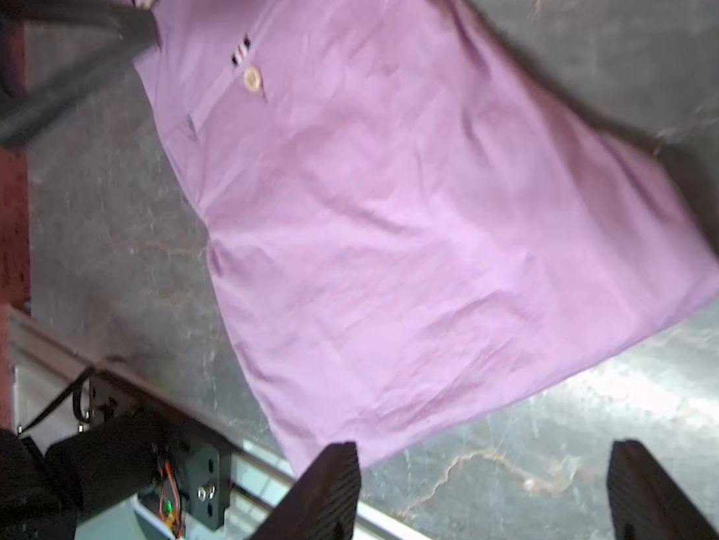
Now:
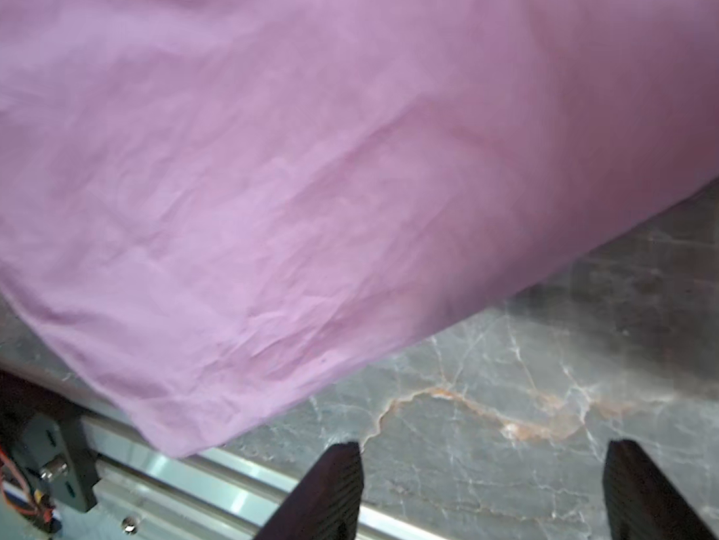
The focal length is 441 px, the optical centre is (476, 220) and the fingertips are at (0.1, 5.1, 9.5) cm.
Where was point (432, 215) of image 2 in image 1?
[497, 347]
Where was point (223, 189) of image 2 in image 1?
[387, 317]
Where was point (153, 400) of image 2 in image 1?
[304, 440]
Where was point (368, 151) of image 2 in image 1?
[469, 310]
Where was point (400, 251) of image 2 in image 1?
[479, 363]
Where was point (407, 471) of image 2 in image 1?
[461, 510]
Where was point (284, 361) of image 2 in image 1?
[402, 420]
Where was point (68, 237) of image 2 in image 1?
[287, 330]
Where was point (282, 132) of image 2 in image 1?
[425, 294]
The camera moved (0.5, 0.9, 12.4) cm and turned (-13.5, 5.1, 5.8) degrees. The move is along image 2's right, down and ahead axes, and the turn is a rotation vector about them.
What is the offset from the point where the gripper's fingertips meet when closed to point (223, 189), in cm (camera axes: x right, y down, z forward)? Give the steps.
Match in image 1: (387, 317)
Lens distortion: small
Without the rotation = (387, 317) rotated by (13.5, -5.1, -5.8) degrees = (353, 223)
Disparity in x = 353 - 223 = 130 px
Pixels from centre = 353 - 476 = -123 px
Depth = (focal length * move right - pixels from centre * move ahead) / disparity = (441 * 0.5 - (-123) * 12.4) / 130 = (220.5 - (-1525.2)) / 130 = 1745.7 / 130 = 13.4 cm
Right of the camera = (x - centre x) * depth / focal length = (223 - 476) * 13.4 / 441 = -7.7 cm
Down from the camera = (y - centre y) * depth / focal length = (189 - 220) * 13.4 / 441 = -0.9 cm
From the fingertips = (right, down, depth) - fingertips = (-7.7, -0.9, 13.4) - (0.1, 5.1, 9.5) = (-7.8, -6.0, 3.9) cm
Between the fingers? no
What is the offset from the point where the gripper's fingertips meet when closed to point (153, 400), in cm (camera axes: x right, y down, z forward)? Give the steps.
Match in image 1: (304, 440)
Lens distortion: small
Without the rotation = (304, 440) rotated by (13.5, -5.1, -5.8) degrees = (292, 344)
Disparity in x = 292 - 153 = 139 px
Pixels from centre = 292 - 476 = -184 px
Depth = (focal length * move right - pixels from centre * move ahead) / disparity = (441 * 0.5 - (-184) * 12.4) / 139 = (220.5 - (-2281.6)) / 139 = 2502.1 / 139 = 18.0 cm
Right of the camera: about -13.2 cm
Down from the camera: about 6.9 cm
From the fingertips = (right, down, depth) - fingertips = (-13.2, 6.9, 18.0) - (0.1, 5.1, 9.5) = (-13.3, 1.8, 8.5) cm
Between the fingers? no
